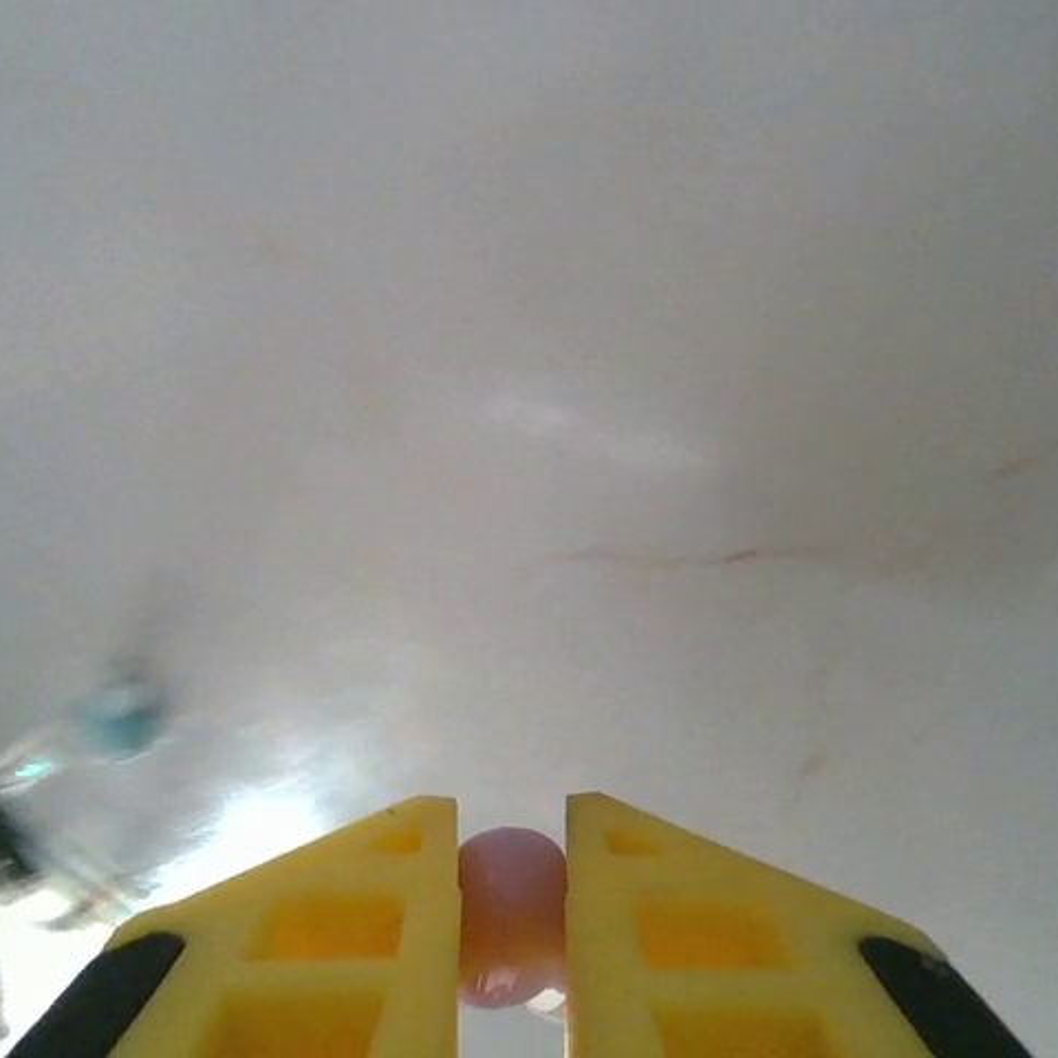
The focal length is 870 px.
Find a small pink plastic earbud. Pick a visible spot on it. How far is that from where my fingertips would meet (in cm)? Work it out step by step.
Where the fingertips would meet: pixel (517, 838), depth ≈ 9.4 cm
Small pink plastic earbud: pixel (510, 922), depth ≈ 8.4 cm
Forward = object depth - fingertip depth = 8.4 - 9.4 = -1.0 cm
Right of the fingertips ≈ -0.1 cm
Down from the fingertips ≈ 0.5 cm
Total distance = √(forward² + right² + down²) = √((-1.0)² + (-0.1)² + 0.5²) = 1.1 cm
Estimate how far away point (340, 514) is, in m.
0.148
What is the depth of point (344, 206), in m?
0.115
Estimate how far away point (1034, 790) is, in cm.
10.5
